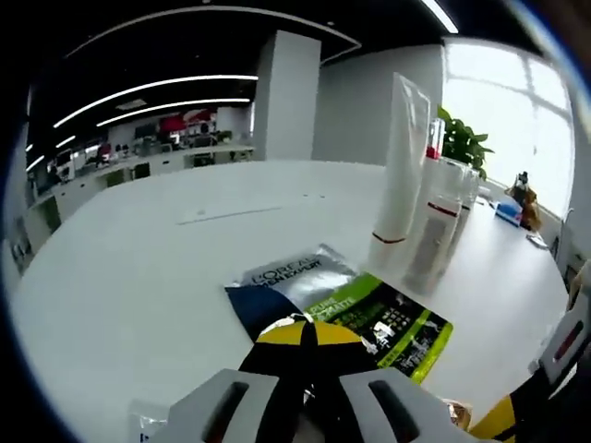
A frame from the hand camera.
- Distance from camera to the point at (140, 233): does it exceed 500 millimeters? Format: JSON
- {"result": false}
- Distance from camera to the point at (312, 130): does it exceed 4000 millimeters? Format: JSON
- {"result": false}
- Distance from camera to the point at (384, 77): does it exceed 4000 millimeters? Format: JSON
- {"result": false}
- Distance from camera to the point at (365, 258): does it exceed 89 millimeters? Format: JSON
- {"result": true}
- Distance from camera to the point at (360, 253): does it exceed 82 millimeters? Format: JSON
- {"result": true}
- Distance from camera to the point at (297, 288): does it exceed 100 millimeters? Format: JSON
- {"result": true}
